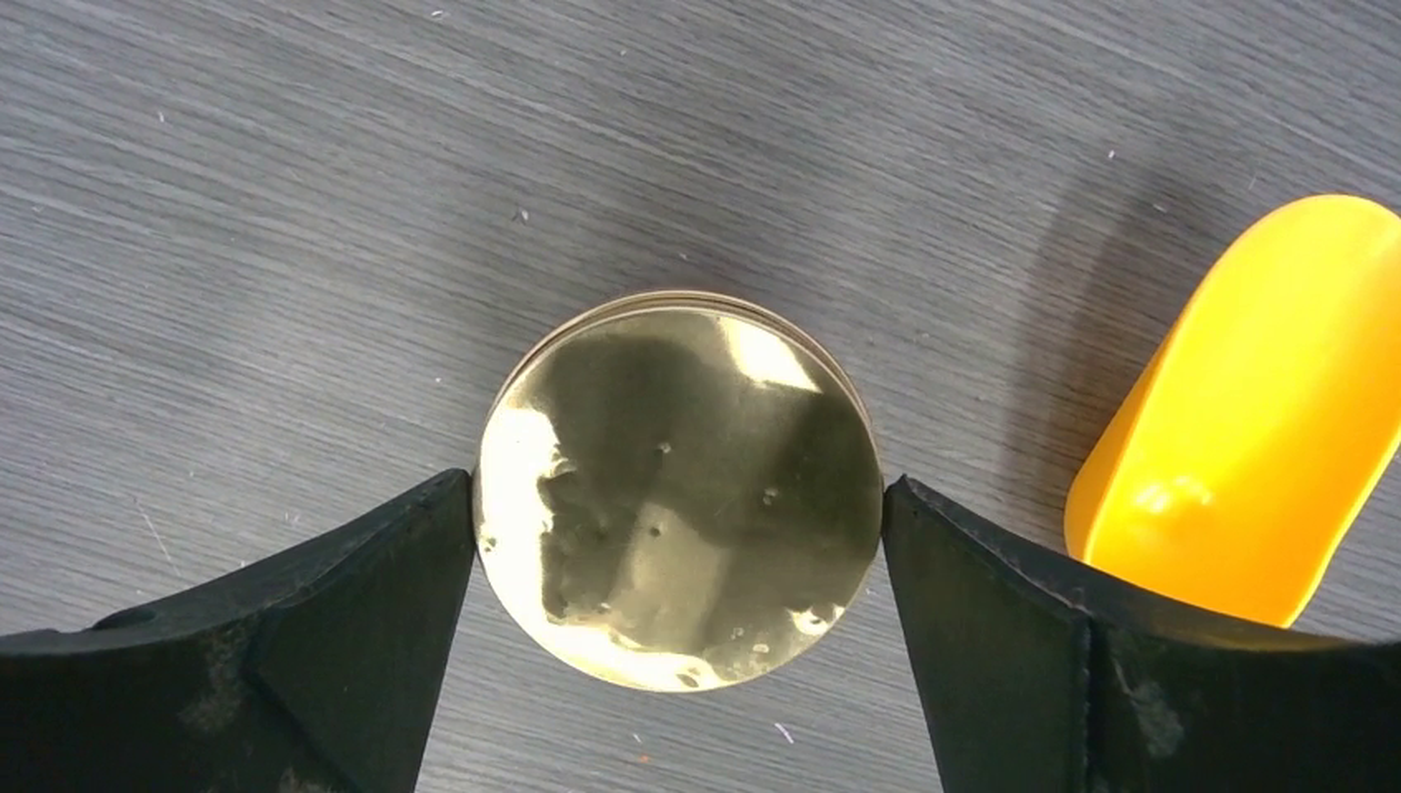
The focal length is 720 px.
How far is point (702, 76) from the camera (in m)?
0.188
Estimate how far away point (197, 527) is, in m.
0.211
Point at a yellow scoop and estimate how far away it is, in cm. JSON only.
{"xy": [1243, 453], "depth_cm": 18.8}
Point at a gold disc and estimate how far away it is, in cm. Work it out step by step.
Pixel: (678, 499)
Edge pixels: (476, 491), (881, 491)
Apparent size = 881 - 476 = 405 px
Actual size ≈ 8.1 cm
Distance from the camera = focal length × actual size / apparent size = 720 × 8.1 / 405 = 14.4 cm
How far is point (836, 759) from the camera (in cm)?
24.1
